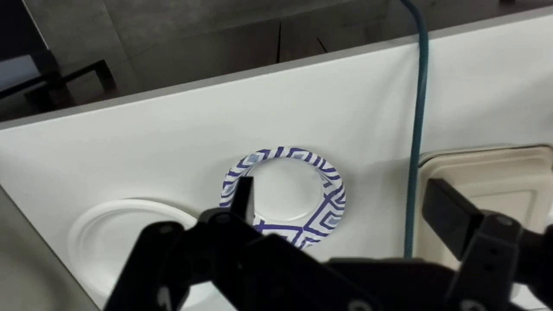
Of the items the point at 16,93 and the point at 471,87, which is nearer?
the point at 471,87

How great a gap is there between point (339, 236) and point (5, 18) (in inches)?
53.67

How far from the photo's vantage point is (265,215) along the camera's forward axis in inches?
17.10

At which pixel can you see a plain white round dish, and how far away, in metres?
[117,242], 0.459 metres

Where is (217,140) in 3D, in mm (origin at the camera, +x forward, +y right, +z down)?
(379, -72, -19)

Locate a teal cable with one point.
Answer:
[417, 142]

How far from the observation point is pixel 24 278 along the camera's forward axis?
42.7 cm

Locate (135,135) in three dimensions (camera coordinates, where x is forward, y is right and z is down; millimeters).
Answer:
(377, -169, -25)

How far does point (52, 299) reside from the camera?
0.46 m

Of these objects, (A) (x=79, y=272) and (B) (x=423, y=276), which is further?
(A) (x=79, y=272)

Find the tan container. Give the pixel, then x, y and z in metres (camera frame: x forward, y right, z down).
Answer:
(497, 186), at (0.324, 0.223, 0.031)

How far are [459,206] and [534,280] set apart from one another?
1.33 inches

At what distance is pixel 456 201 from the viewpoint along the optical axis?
0.437ft

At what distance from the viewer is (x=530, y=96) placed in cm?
35.0

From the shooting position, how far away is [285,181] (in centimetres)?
40.7

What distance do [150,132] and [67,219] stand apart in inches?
7.67

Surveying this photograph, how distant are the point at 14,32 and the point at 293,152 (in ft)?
4.28

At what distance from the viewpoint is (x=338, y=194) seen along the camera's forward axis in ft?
1.24

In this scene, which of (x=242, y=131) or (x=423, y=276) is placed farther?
(x=242, y=131)

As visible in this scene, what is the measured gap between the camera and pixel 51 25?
1132 mm

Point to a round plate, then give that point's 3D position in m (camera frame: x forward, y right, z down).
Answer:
(285, 190), at (0.415, 0.009, 0.045)
